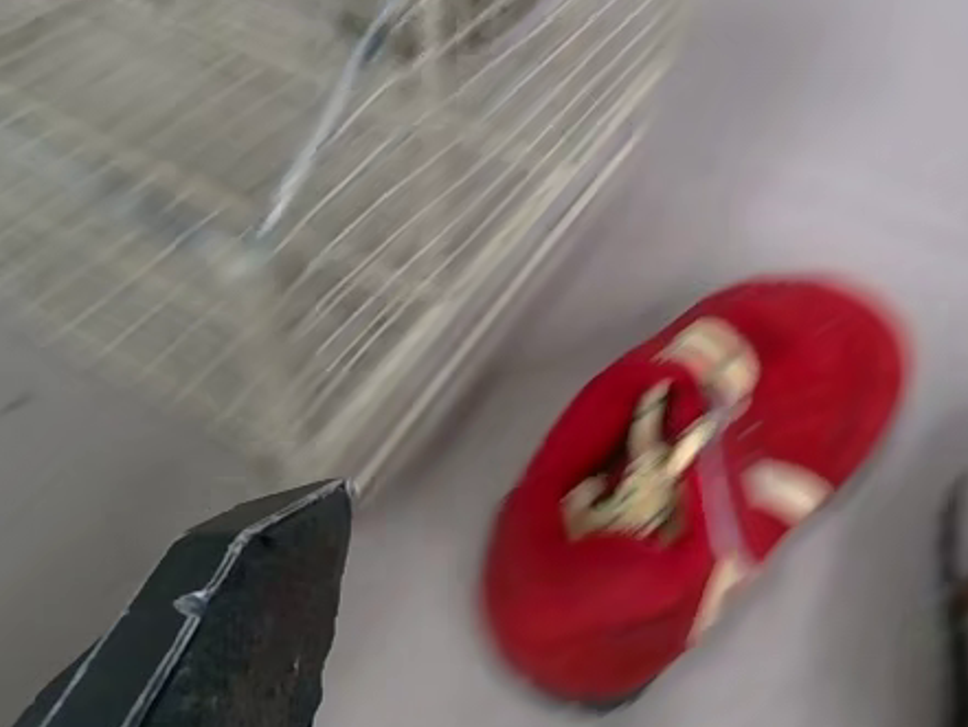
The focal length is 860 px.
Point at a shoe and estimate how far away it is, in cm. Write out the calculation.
Location: (732, 422)
Edges: (586, 385), (767, 555)
Apparent size = sqrt((767 - 586)^2 + (555 - 385)^2) = 248 px
Physical size: about 6.5 cm
Distance = focal length * physical size / apparent size = 860 * 6.5 / 248 = 22.5 cm
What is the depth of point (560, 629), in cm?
19.0
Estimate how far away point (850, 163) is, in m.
0.347
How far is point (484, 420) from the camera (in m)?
0.261
